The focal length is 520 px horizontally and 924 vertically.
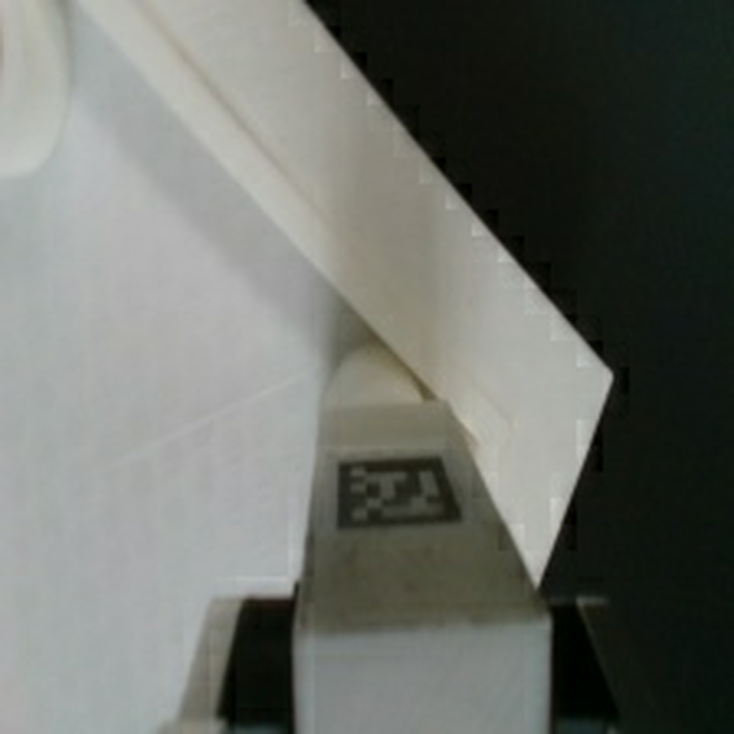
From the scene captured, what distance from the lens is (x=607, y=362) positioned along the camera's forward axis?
0.17 metres

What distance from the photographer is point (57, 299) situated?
144 millimetres

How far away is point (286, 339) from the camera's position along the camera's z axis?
0.15 metres

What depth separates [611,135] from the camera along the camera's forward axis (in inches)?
6.21

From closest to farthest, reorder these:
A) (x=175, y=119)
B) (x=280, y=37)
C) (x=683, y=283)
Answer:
(x=280, y=37)
(x=175, y=119)
(x=683, y=283)

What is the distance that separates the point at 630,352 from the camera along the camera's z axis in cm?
16.7

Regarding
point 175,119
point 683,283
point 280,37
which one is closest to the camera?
point 280,37

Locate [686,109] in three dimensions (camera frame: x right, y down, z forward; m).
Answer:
(0.096, -0.043, 0.159)

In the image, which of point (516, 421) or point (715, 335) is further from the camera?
point (715, 335)

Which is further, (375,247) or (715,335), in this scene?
(715,335)

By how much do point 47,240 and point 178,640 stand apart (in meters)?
0.07

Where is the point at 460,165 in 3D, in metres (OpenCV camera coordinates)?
(0.026, -0.033, 0.153)

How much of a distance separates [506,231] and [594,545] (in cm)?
6.8

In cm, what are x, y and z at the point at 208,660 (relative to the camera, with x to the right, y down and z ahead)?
(-2.4, 2.4, 7.6)

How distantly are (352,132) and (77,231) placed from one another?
0.08 metres

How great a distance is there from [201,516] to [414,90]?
95 millimetres

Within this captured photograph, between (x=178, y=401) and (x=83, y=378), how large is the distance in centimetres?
2.6

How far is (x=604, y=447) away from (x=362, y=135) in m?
0.10

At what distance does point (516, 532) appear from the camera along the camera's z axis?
139mm

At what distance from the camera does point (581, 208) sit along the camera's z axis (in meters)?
0.16

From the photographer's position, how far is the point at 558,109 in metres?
0.15

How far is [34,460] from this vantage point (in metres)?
0.15
